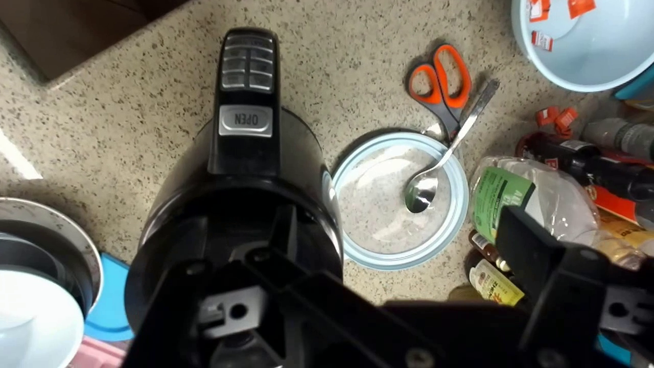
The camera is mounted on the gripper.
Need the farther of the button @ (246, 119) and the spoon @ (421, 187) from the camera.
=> the spoon
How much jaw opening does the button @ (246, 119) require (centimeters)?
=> roughly 1.8cm
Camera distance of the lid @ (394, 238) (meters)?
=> roughly 0.507m
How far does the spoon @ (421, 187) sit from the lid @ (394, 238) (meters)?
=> roughly 0.083m
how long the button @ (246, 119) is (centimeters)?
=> roughly 3.0cm
